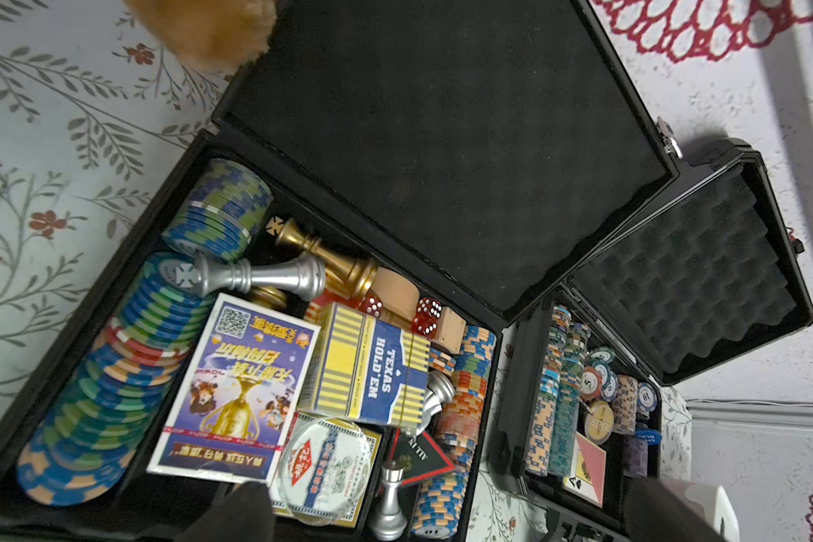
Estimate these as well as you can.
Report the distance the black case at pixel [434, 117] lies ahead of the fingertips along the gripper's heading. 21.0 cm
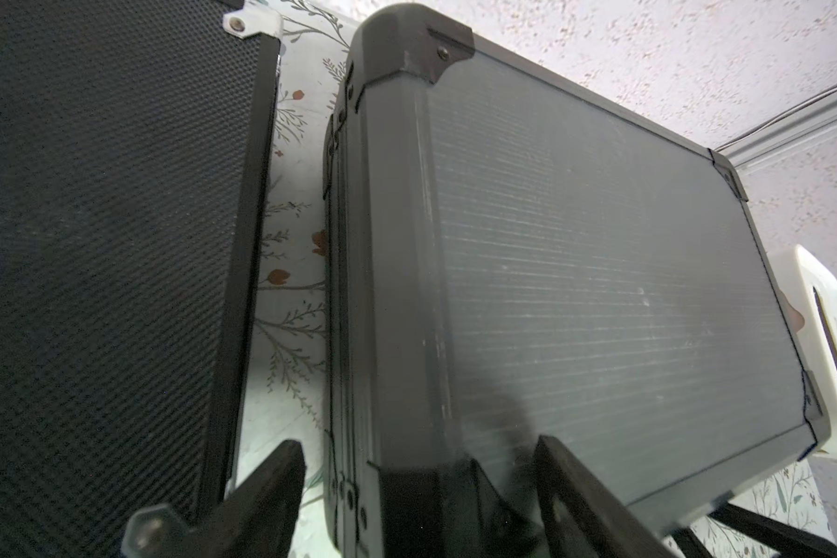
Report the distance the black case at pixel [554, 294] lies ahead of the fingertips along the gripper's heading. 3.7 cm
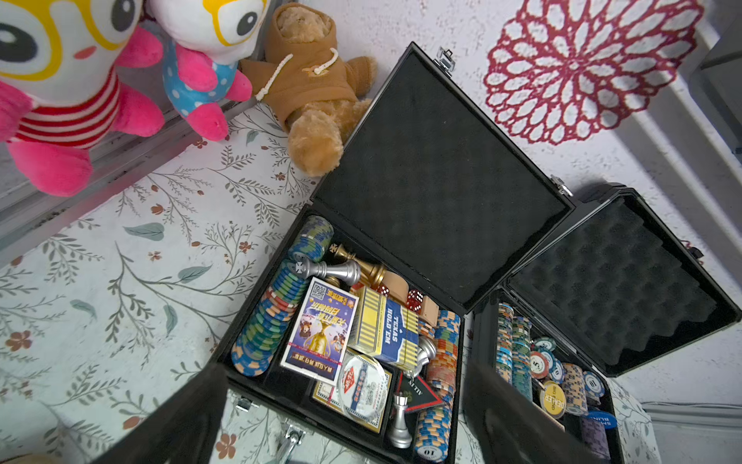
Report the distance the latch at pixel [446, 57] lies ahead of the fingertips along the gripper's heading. 36.3 cm
